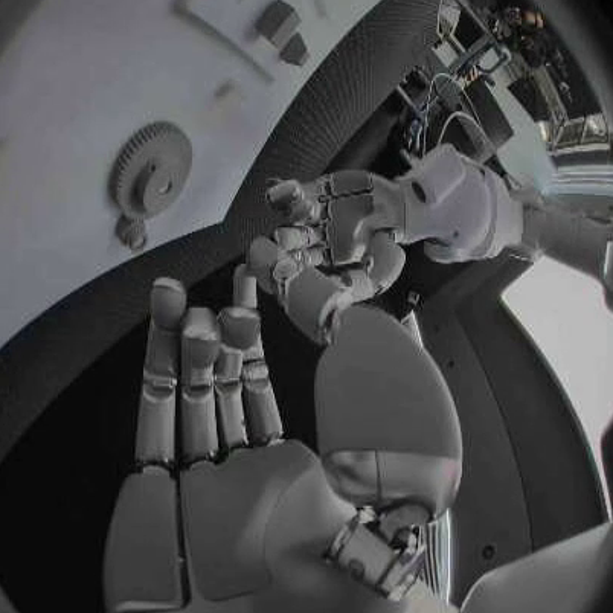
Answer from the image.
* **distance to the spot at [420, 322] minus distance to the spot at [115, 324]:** 283.6 cm.
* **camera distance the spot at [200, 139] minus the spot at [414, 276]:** -286.9 cm.
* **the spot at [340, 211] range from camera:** 21.3 cm.
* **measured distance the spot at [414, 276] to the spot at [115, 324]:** 343.6 cm.
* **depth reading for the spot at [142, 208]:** 10.4 cm.
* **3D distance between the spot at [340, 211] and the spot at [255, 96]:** 12.5 cm.
